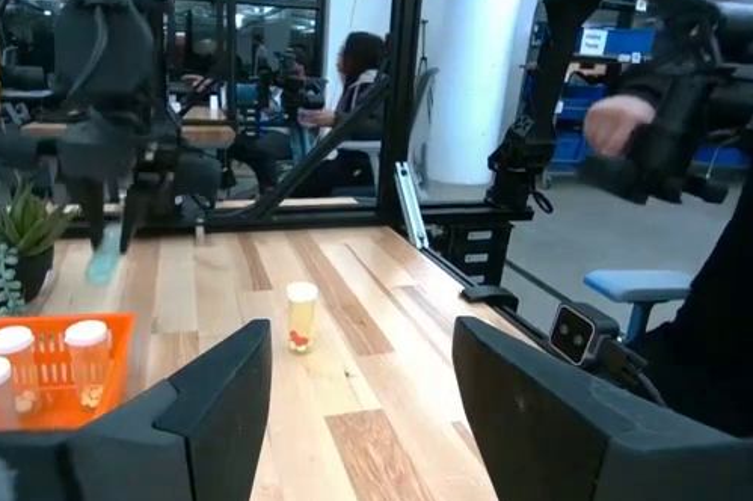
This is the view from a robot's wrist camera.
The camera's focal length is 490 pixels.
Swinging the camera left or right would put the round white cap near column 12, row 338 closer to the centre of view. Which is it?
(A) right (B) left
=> B
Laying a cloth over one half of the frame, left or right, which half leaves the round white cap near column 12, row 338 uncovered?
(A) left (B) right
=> B
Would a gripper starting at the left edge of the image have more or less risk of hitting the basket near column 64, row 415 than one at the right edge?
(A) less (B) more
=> B
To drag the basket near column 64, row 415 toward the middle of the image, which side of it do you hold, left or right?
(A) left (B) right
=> B
